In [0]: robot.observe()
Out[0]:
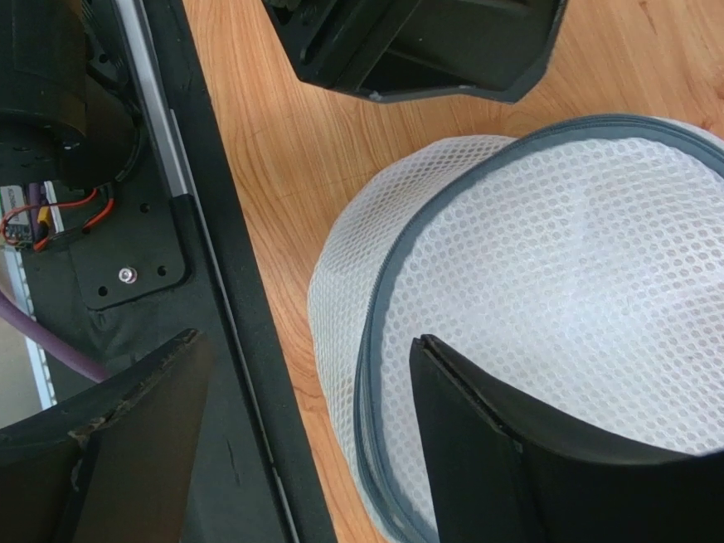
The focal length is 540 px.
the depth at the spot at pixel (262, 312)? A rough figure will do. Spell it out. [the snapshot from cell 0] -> thirty-two centimetres
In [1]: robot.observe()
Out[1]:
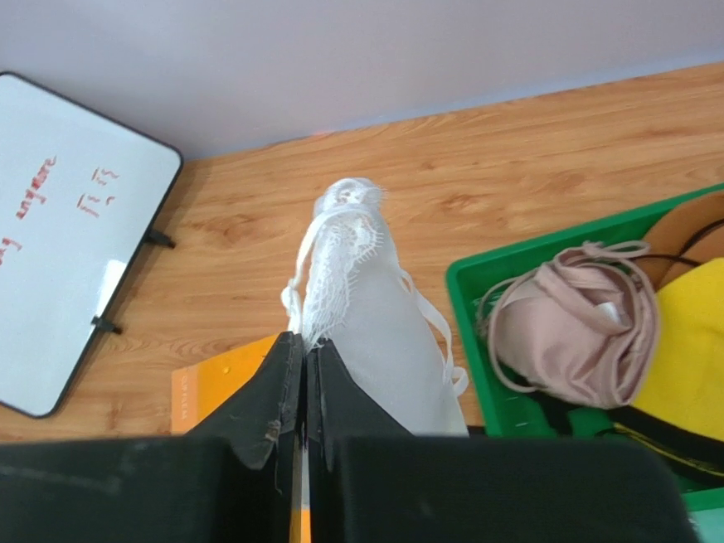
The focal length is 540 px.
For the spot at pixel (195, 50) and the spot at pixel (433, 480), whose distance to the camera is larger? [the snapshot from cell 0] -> the spot at pixel (195, 50)
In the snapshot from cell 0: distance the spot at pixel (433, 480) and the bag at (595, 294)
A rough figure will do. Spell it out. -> eleven centimetres
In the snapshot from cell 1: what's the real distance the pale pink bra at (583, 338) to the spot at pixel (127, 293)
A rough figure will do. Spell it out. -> fifty-nine centimetres
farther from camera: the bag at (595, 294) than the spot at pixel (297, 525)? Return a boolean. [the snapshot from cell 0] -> false
